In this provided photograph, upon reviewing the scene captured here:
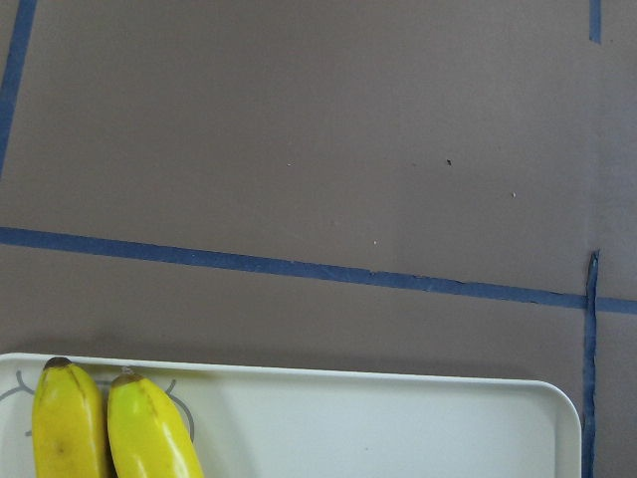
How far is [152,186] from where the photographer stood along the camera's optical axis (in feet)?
0.938

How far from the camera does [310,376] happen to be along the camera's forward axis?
0.288 m

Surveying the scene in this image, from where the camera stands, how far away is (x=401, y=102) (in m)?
0.325

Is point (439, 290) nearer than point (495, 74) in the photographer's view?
Yes

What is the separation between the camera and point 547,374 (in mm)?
321

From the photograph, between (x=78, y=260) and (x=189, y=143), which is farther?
(x=189, y=143)

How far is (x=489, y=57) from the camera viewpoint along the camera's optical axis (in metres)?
0.343

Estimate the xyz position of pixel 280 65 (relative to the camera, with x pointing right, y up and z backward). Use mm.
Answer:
(-26, 118, -311)

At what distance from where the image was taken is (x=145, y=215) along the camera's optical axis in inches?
11.14

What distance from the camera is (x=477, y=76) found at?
339 mm

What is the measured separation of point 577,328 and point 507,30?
226 millimetres

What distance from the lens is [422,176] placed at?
0.321 m

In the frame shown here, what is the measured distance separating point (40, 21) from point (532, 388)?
1.297 feet

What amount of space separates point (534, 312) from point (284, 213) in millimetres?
189

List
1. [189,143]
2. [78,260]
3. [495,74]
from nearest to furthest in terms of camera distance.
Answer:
[78,260], [189,143], [495,74]

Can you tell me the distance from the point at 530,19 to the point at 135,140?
0.997 feet

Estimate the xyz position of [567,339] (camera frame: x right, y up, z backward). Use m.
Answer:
(0.176, -0.069, -0.328)

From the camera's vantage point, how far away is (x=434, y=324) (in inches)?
12.21

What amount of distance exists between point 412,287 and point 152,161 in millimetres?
186

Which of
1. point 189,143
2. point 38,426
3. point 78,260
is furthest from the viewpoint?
point 189,143

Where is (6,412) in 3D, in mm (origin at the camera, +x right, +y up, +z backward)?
(-173, -95, -255)

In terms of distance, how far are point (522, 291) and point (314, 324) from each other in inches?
5.91

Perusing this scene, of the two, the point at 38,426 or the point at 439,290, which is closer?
the point at 38,426
